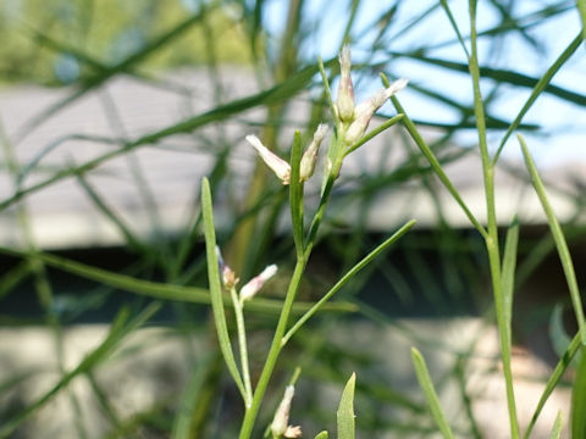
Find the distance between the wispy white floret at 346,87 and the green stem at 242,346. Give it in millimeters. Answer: 45
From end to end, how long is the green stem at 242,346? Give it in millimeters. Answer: 19
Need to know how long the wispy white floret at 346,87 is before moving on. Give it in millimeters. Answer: 12
